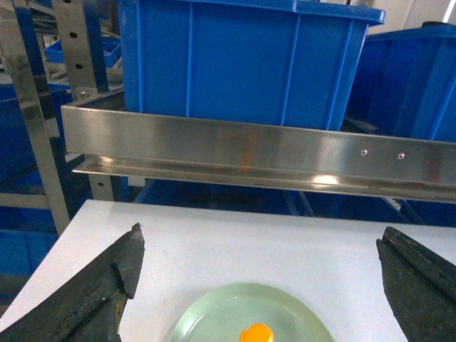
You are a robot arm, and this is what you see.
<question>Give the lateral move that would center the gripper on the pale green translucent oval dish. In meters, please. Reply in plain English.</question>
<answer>Around 0.014 metres to the left.</answer>
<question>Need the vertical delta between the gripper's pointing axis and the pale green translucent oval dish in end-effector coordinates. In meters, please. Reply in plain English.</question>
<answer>Go 0.243 metres down.</answer>
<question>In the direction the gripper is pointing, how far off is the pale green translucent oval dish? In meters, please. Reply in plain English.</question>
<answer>0.144 metres more.</answer>
